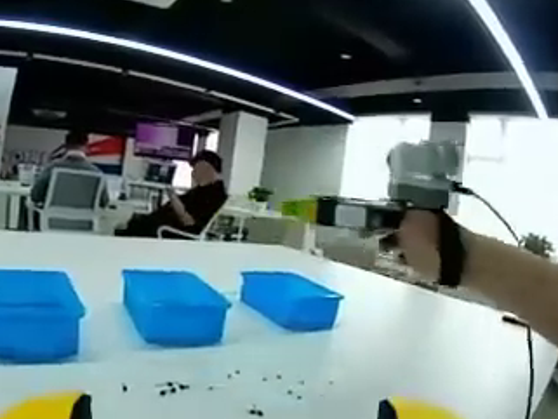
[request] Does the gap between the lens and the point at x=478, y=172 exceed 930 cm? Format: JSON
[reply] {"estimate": false}
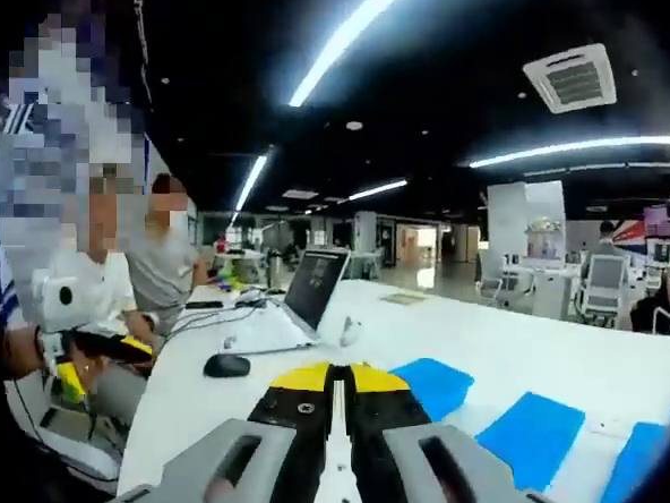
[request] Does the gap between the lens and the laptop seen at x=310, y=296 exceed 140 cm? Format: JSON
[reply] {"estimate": false}
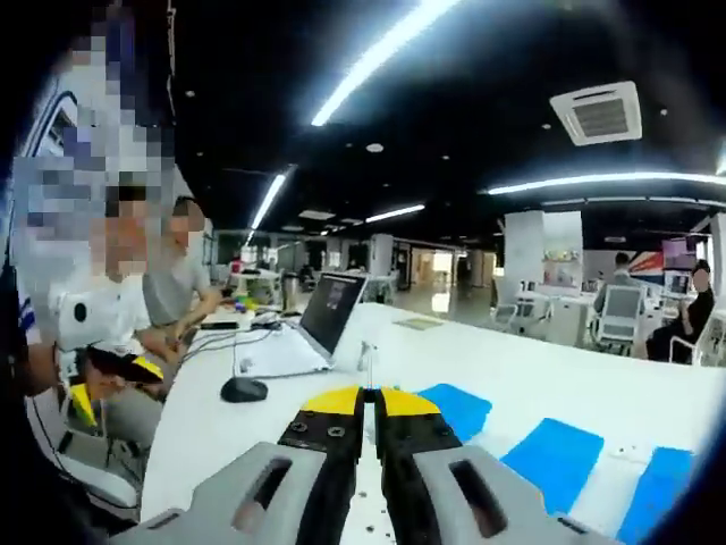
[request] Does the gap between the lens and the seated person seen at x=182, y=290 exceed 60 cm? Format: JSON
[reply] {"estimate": true}
